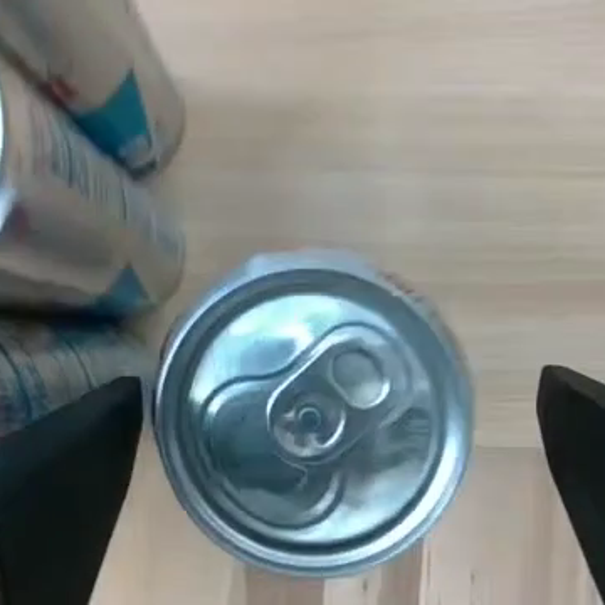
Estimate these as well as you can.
Operator: How far is the silver canned beverage at pixel 310,412 from my fingertips? Answer in centimeters.
Robot: 1.3 centimeters
